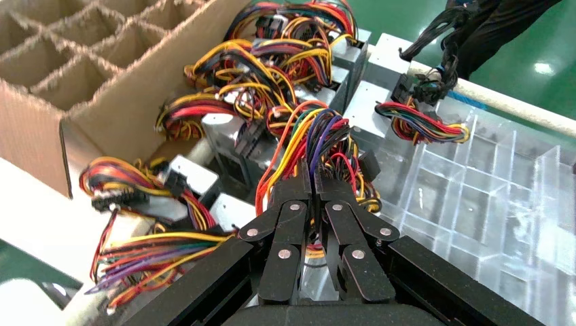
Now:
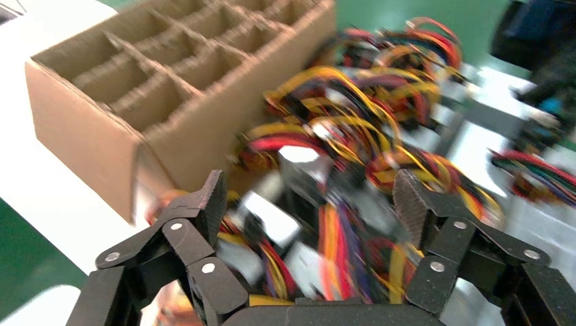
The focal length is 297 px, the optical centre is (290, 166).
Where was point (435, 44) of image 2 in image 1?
[328, 13]
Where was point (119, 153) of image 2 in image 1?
[45, 132]
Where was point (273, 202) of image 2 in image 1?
[202, 164]
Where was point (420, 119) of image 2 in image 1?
[318, 80]
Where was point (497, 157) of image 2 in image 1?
[380, 107]
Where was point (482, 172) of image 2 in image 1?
[369, 120]
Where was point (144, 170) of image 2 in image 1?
[73, 146]
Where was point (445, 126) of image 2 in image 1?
[344, 85]
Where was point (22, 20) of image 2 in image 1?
out of view
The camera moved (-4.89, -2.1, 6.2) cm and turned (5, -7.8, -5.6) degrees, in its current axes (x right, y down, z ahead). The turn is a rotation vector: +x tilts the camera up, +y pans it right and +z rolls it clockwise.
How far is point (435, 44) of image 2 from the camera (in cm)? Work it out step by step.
Same point in image 1: (328, 13)
Lens distortion: small
With the camera's turn undone = (328, 13) rotated by (-5, 7.8, 5.6) degrees = (381, 47)
Shift in x = 381 - 435 = -54 px
Pixels from centre = 381 - 290 = 91 px
Depth = (focal length * move right - pixels from centre * move ahead) / shift = (297 * (-4.89) - 91 * 6.2) / (-54) = (-1452.33 - 564.2) / (-54) = -2016.53 / (-54) = 37.3 cm
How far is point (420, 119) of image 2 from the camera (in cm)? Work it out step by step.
Same point in image 1: (318, 80)
Lens distortion: small
With the camera's turn undone = (318, 80) rotated by (-5, 7.8, 5.6) degrees = (366, 111)
Shift in x = 366 - 420 = -54 px
Pixels from centre = 366 - 290 = 76 px
Depth = (focal length * move right - pixels from centre * move ahead) / shift = (297 * (-4.89) - 76 * 6.2) / (-54) = (-1452.33 - 471.2) / (-54) = -1923.53 / (-54) = 35.6 cm
